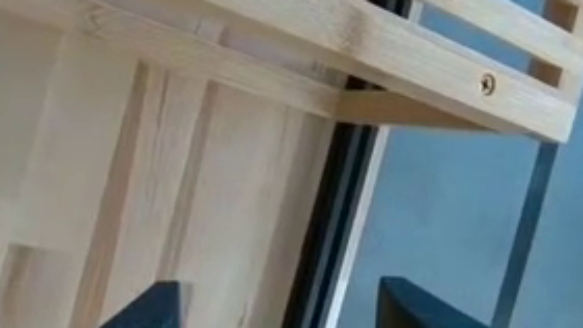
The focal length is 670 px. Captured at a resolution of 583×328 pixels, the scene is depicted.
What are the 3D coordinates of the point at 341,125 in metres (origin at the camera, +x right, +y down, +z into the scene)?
(0.031, -0.025, 0.445)

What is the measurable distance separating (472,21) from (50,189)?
0.225 metres

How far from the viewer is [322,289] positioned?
0.438 meters

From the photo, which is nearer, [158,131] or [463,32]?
[463,32]

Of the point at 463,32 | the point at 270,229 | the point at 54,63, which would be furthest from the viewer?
the point at 270,229

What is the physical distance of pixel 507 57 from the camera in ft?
0.954

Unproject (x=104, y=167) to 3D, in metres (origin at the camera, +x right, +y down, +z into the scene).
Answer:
(-0.104, 0.002, 0.366)

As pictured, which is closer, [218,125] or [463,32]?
[463,32]

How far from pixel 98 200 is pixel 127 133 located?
0.041 meters

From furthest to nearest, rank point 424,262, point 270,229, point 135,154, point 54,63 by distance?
point 424,262, point 270,229, point 135,154, point 54,63

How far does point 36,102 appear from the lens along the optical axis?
342 millimetres

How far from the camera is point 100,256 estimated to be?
37.0cm

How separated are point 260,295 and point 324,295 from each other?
0.138 feet

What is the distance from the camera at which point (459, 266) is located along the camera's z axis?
6.082 ft

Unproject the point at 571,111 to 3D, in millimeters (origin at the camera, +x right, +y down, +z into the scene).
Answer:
(119, -22, 303)

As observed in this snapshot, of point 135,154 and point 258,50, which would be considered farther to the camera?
point 258,50

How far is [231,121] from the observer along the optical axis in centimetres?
40.6

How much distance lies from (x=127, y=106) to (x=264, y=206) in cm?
11.0

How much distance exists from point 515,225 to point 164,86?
173.6cm

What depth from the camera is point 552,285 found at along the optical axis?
2.086 m

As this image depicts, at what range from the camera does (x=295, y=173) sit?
436 millimetres

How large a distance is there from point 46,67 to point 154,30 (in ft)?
0.205

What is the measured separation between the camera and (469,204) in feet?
6.050
